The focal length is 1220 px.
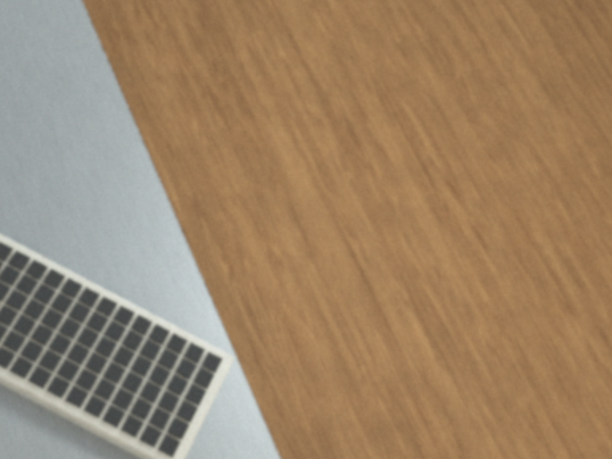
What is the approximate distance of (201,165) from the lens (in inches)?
84.20

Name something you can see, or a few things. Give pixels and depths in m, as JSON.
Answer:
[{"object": "keyboard", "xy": [37, 329], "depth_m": 1.136}]

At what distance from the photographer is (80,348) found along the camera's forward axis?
1.139 m

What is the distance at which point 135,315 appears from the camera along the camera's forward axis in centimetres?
117.6

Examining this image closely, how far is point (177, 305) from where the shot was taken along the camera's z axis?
121.0cm

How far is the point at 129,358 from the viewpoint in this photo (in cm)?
114.8
